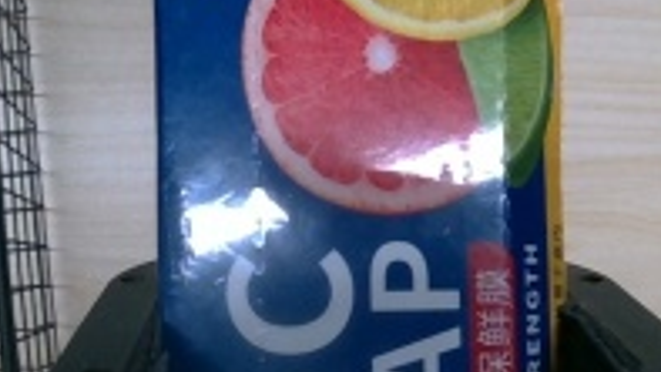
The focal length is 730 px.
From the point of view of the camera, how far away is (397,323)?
0.082 metres

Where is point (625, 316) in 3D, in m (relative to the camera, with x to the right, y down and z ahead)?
(0.034, 0.015, 0.085)

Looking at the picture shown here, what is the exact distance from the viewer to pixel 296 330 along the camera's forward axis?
3.21 inches

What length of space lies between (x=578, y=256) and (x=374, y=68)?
215mm

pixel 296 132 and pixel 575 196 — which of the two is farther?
pixel 575 196

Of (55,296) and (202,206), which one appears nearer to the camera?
(202,206)

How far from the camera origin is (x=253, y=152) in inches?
3.34

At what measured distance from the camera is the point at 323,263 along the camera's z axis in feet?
0.272

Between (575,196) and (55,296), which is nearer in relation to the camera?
(55,296)

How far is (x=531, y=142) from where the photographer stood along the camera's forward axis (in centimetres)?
8.6

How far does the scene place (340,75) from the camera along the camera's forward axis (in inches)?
3.38

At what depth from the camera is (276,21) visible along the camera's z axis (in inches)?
3.41

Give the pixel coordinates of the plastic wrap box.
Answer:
(353, 202)

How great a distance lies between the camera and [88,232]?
0.790 feet

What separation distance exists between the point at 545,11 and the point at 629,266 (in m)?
0.219

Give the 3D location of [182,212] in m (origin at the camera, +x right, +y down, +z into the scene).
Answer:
(-0.017, 0.003, 0.084)

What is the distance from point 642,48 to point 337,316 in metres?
0.248
